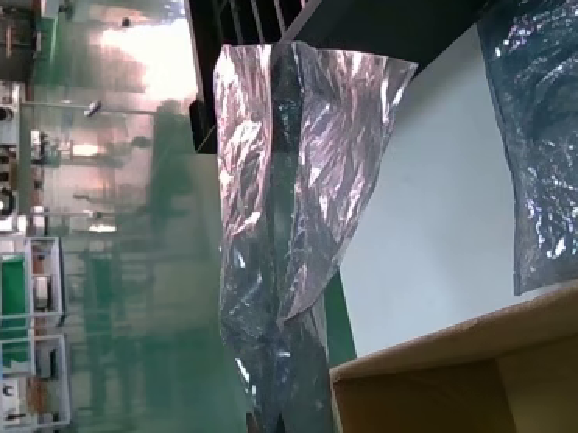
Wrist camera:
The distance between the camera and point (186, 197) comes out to 11.5 feet.
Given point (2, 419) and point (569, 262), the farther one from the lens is point (2, 419).
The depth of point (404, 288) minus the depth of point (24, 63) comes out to -21.0 feet.
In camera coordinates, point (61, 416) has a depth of 19.3 feet.
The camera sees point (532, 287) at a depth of 1.5 feet.
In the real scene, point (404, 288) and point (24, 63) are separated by 24.4 feet, point to point.
